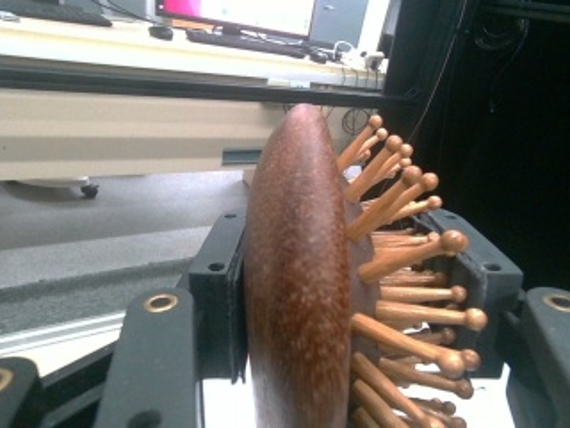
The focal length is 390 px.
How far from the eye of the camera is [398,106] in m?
1.254

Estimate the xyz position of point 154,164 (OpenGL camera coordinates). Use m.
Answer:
(-0.443, 0.167, -1.323)

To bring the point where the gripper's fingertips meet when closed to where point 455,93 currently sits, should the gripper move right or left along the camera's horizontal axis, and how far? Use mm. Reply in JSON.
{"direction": "right", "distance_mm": 548}

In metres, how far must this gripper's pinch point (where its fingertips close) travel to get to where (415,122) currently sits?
1.283

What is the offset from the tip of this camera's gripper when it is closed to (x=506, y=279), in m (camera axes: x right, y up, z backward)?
(0.032, -0.007, 0.034)

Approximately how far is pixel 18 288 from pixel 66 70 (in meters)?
0.759

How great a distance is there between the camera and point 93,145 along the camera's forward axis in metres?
1.199

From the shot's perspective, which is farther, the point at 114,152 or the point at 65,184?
the point at 65,184

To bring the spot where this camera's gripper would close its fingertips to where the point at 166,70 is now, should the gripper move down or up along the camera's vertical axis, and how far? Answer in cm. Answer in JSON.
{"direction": "up", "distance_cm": 42.9}

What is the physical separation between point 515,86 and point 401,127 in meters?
0.373

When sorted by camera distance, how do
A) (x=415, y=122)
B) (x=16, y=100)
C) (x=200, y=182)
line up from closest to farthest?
1. (x=16, y=100)
2. (x=415, y=122)
3. (x=200, y=182)

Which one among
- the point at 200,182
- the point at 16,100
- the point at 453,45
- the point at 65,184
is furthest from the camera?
the point at 200,182

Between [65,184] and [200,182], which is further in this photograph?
[200,182]

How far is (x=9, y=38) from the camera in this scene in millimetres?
942

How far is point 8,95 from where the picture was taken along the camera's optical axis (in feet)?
3.391

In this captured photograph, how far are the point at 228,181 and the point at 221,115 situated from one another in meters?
0.795

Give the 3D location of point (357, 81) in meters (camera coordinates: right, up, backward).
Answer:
(0.278, 0.509, -1.466)

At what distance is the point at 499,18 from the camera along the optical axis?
1.150 metres

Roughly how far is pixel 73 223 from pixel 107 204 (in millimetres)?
188

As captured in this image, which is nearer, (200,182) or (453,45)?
(453,45)

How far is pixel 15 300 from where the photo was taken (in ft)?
3.839

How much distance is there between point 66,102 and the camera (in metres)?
1.104

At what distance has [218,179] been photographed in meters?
2.093

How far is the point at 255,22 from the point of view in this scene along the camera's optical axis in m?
1.517

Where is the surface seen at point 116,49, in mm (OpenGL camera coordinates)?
(-460, 452, -1064)

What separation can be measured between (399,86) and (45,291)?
1309 mm

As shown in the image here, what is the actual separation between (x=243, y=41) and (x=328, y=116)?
0.427 metres
